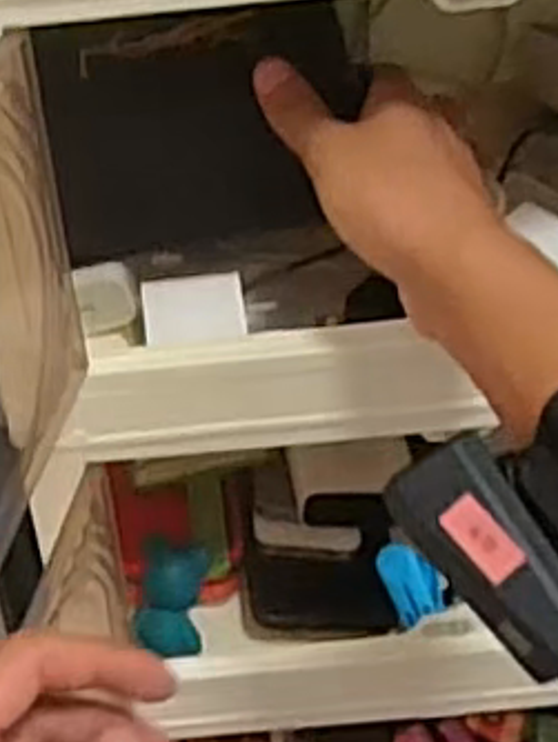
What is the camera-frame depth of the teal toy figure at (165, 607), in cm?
62.7
